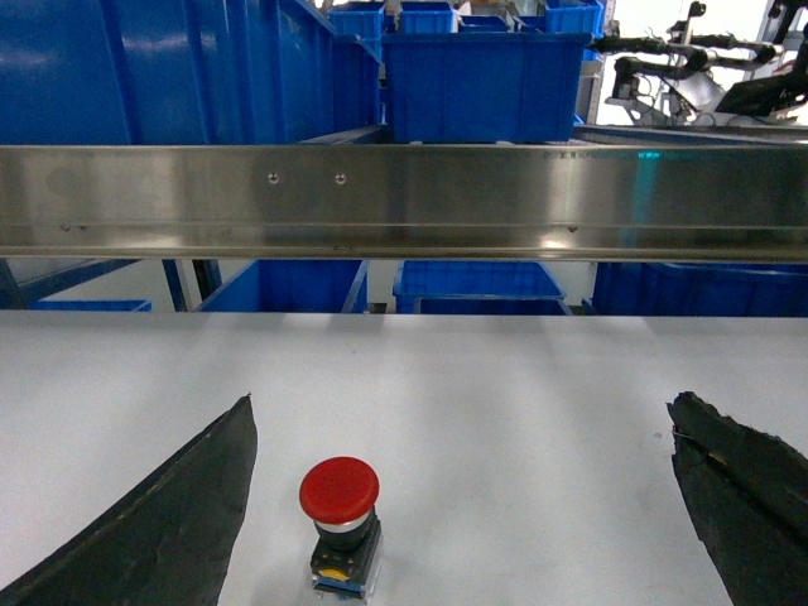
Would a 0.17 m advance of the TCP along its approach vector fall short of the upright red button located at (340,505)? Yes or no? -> no
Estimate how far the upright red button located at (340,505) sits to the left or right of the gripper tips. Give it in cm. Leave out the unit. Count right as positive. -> -4.3
